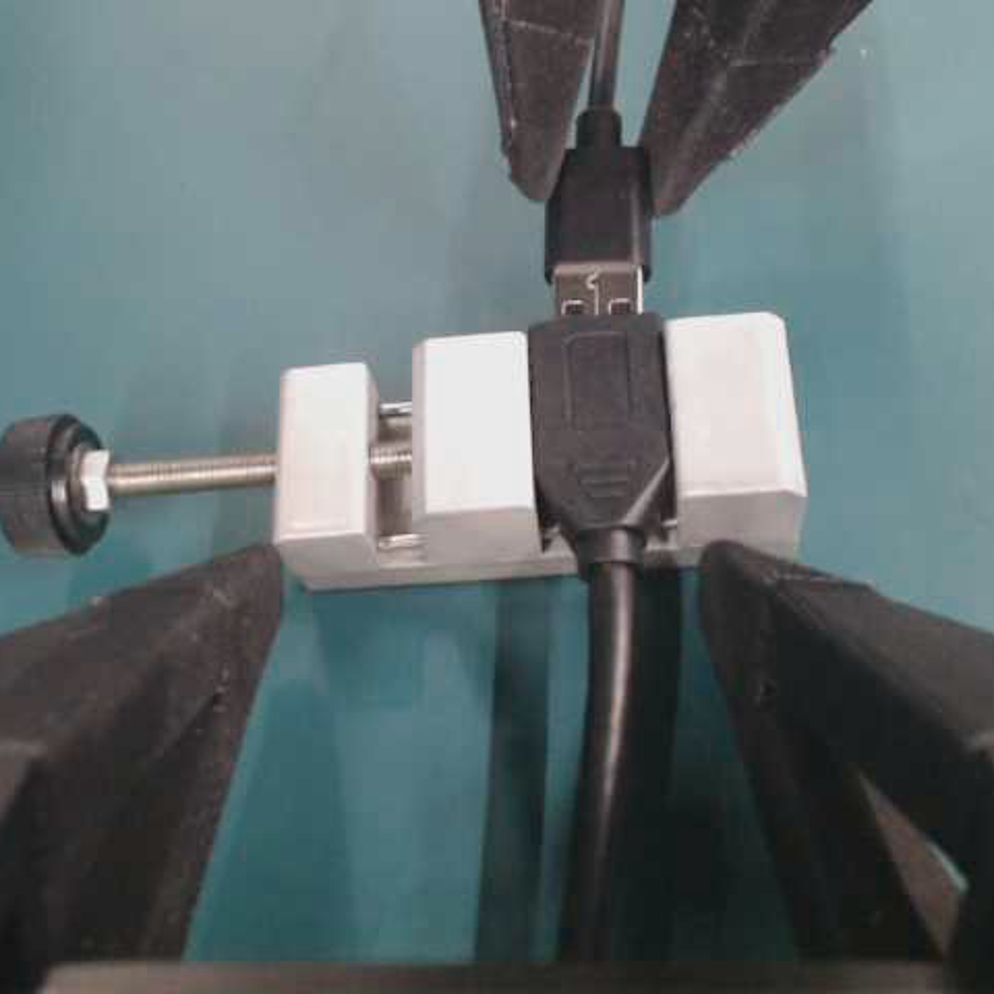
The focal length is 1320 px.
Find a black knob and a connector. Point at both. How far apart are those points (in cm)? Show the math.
Black knob: pixel (42, 512), depth: about 16.5 cm
Connector: pixel (595, 367), depth: about 16.2 cm
Gap in the image plane: about 7.1 cm
Depth gap = 16.5 - 16.2 = 0.3 cm
Total distance = sqrt(gap in the image plane^2 + depth gap^2) = sqrt(7.1^2 + 0.3^2) = 7.1 cm
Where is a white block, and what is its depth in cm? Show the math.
Position in the image: (742, 487)
Edge pixels: (729, 315), (744, 542)
Span in the image = sqrt((744 - 729)^2 + (542 - 315)^2) = 227 px
Actual span: about 2.8 cm
Depth = focal length * actual span / span in the image = 1320 * 2.8 / 227 = 16.3 cm
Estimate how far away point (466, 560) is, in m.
0.17
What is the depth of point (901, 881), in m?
0.13
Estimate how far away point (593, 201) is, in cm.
16.2
